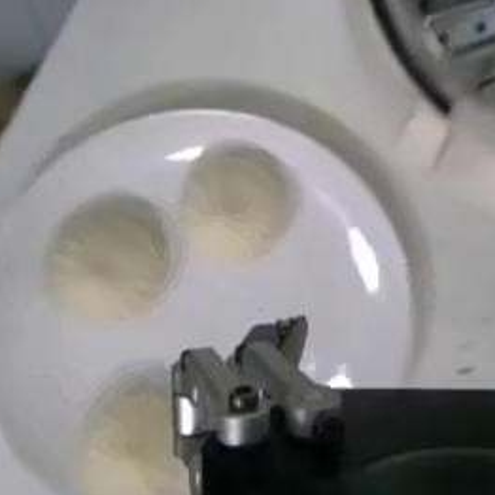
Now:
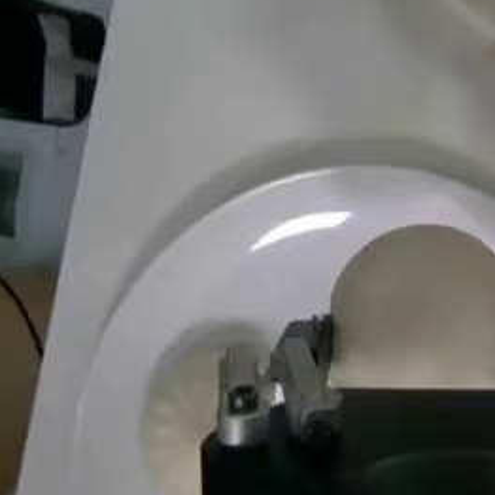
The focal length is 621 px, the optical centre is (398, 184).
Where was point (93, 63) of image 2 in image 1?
out of view
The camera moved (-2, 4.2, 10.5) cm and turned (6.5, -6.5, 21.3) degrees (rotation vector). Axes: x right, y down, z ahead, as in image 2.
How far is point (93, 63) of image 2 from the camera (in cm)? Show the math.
Match in image 1: out of view, so can't triangulate
Depth ~ 90.5 cm
